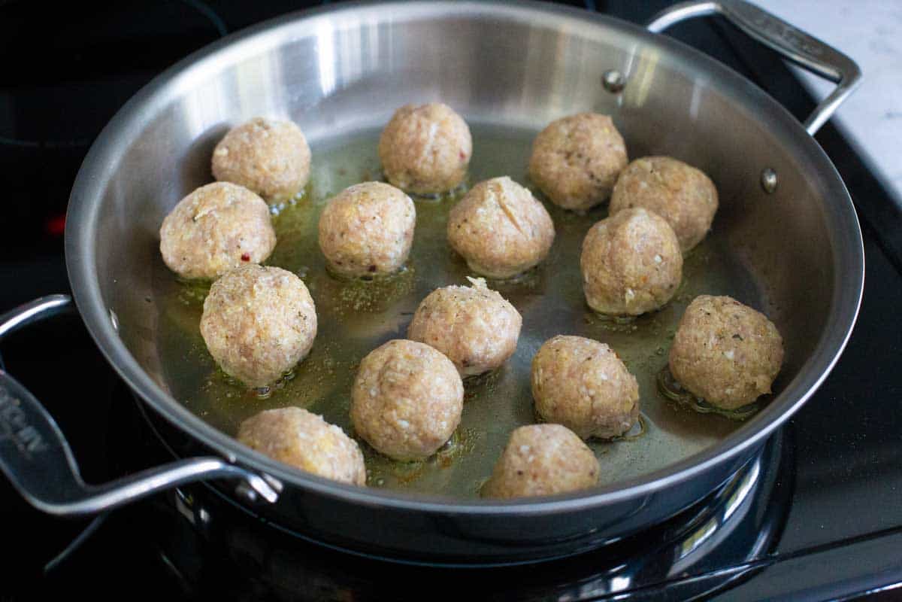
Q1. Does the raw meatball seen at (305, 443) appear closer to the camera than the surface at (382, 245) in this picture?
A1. Yes

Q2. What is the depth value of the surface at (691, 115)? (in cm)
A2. About 61.4cm

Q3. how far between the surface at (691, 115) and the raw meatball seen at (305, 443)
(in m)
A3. About 0.257m

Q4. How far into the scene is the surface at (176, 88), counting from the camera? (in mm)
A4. About 576mm

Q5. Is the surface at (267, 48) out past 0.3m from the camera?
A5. Yes

